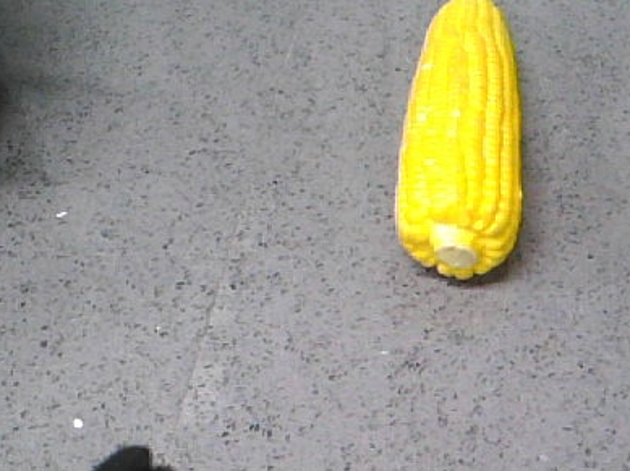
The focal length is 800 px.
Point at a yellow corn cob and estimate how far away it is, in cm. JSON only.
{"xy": [457, 196], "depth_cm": 30.3}
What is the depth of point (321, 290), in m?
0.33
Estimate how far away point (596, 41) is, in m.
0.43
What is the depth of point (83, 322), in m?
0.32
